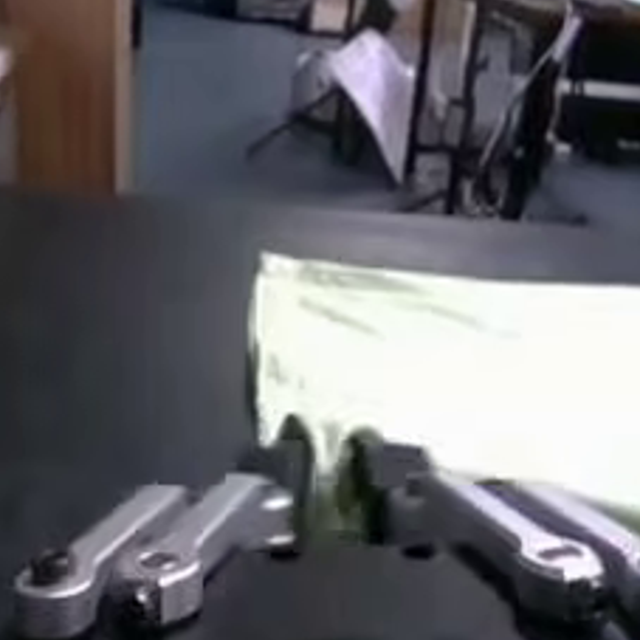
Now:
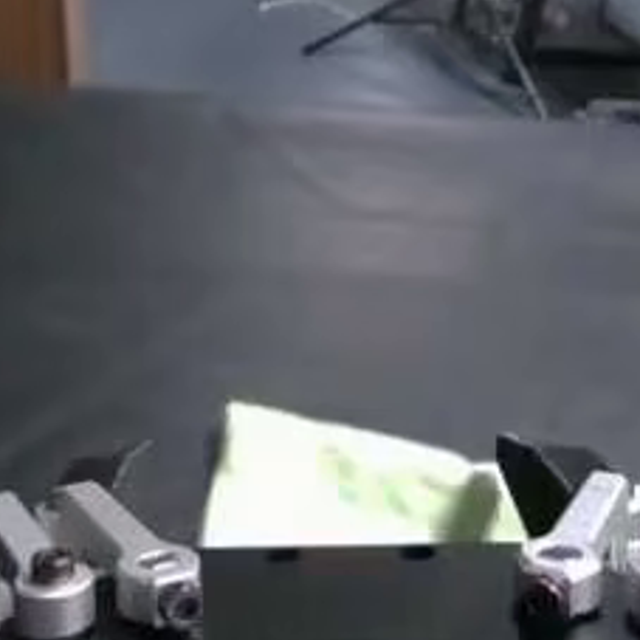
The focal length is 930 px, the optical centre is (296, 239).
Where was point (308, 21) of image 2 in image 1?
hidden
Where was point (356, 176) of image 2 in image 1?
[313, 240]
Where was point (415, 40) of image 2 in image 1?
hidden
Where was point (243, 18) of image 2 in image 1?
hidden
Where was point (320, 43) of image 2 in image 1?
hidden
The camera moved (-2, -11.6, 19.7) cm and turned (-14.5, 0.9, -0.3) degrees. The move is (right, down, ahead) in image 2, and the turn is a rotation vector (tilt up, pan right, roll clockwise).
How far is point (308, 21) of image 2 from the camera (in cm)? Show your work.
Match in image 1: hidden, so can't triangulate
Estimated depth ≈ 244.7 cm
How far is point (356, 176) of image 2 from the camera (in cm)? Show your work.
Match in image 1: (313, 240)
Lens distortion: small
Corrected for the turn = (313, 240) rotated by (14.5, -0.9, 0.3) degrees = (299, 0)
Disparity in y = 0 - 176 = -176 px
Pixels from centre = 0 - 239 = -239 px
Depth = (focal length · move down - pixels from centre · move ahead) / disparity = (930 · (-11.6) - (-239) · 19.7) / (-176) = (-10788 - (-4708.3)) / (-176) = -6079.7 / (-176) = 34.5 cm
